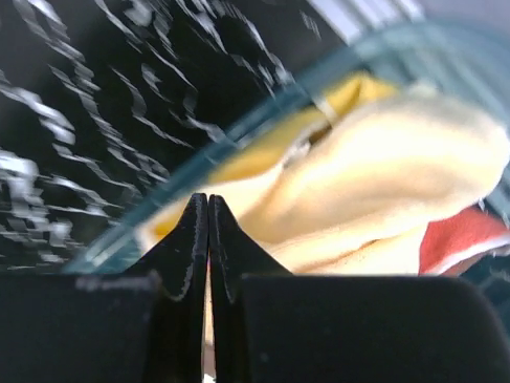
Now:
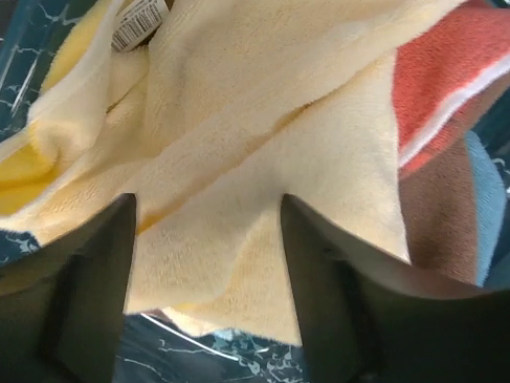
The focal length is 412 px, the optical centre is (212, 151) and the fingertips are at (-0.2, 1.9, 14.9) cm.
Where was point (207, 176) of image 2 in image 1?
[313, 264]
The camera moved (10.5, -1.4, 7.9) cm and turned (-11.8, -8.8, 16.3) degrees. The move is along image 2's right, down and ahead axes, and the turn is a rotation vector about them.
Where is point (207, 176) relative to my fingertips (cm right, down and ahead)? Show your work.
Same point in image 1: (313, 264)
Lens distortion: small
With the camera's turn undone = (313, 264) rotated by (11.8, 8.8, -16.3) degrees = (396, 139)
Parallax in x = 396 - 207 = 189 px
Pixels from centre = 396 - 212 = 184 px
Depth = (focal length · move right - pixels from centre · move ahead) / parallax = (412 · 10.5 - 184 · 7.9) / 189 = (4326 - 1453.6) / 189 = 2872.4 / 189 = 15.2 cm
Right of the camera = (x - centre x) · depth / focal length = (207 - 212) · 15.2 / 412 = -0.2 cm
Down from the camera = (y - centre y) · depth / focal length = (176 - 151) · 15.2 / 412 = 0.9 cm
From the fingertips = (right, down, depth) - fingertips = (-0.2, 0.9, 15.2) - (-0.2, 1.9, 14.9) = (0.0, -1.0, 0.3) cm
Is that point where the fingertips would close? maybe
